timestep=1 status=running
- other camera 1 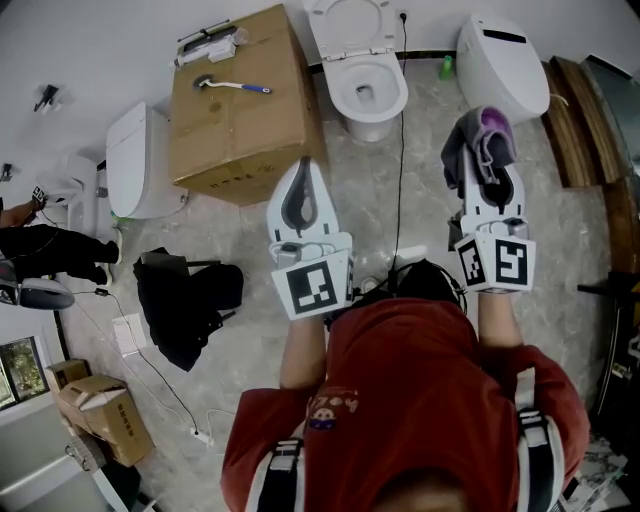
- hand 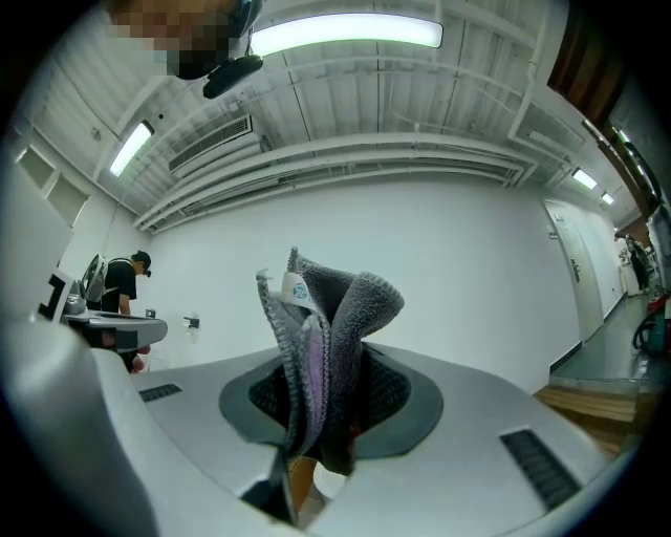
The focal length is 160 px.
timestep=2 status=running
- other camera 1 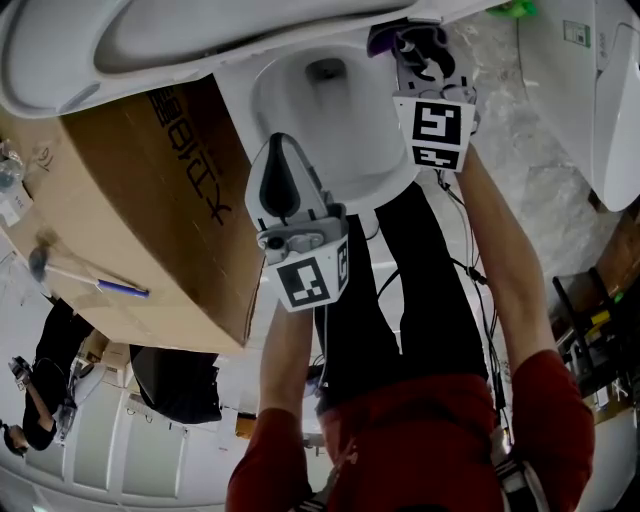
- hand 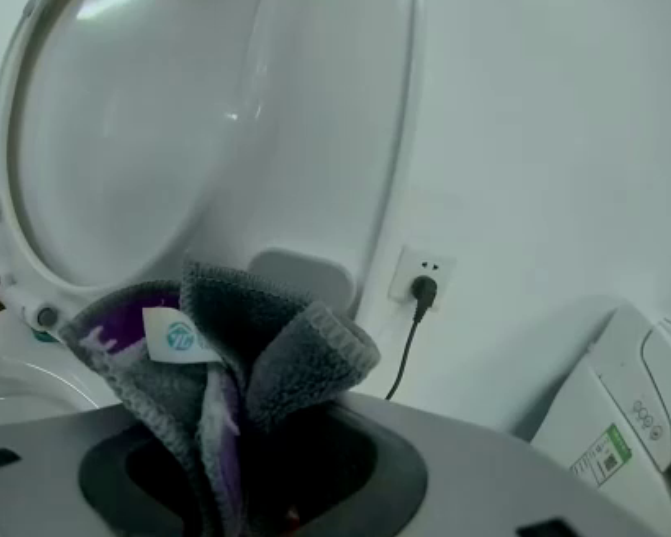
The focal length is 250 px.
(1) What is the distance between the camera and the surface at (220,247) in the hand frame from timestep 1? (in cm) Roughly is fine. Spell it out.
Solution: One hundred sixty-one centimetres.
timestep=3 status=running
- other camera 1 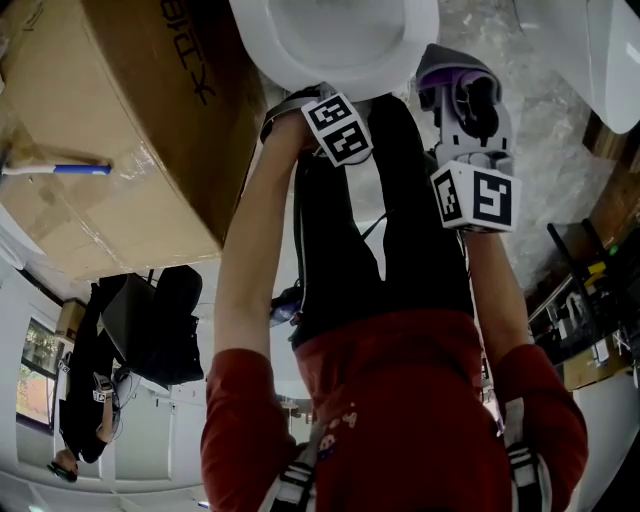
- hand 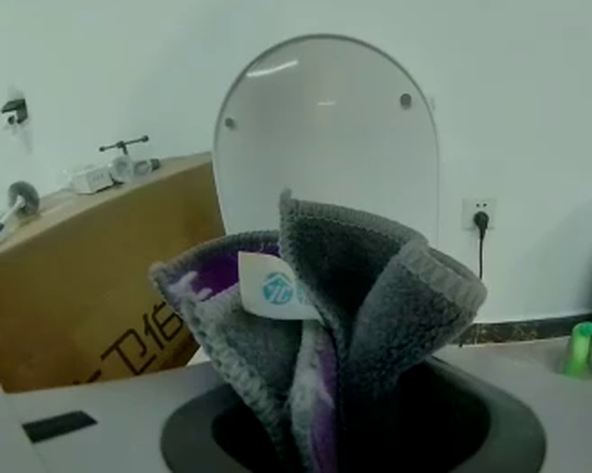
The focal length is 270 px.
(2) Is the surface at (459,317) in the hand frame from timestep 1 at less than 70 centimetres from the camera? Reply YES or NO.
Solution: NO.
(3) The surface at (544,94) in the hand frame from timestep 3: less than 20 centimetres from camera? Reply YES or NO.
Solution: NO.
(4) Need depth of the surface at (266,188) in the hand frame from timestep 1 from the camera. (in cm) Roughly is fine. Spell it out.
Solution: One hundred sixty-four centimetres.
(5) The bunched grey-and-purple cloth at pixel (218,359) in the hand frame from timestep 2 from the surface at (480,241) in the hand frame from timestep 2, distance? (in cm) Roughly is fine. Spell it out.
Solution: Thirty-five centimetres.
